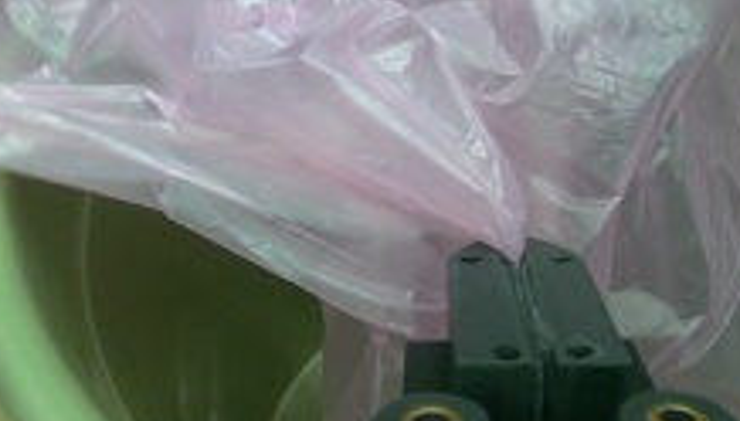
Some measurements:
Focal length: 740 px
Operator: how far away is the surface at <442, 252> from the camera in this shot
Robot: The surface at <442, 252> sits about 11.8 centimetres away.
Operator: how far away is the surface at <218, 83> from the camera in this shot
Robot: The surface at <218, 83> sits about 13.4 centimetres away.
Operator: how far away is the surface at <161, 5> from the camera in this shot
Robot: The surface at <161, 5> sits about 14.8 centimetres away.
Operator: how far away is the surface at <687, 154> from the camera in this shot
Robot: The surface at <687, 154> sits about 15.9 centimetres away.
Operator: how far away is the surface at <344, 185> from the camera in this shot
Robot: The surface at <344, 185> sits about 12.2 centimetres away.
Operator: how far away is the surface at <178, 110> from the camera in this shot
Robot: The surface at <178, 110> sits about 13.1 centimetres away.
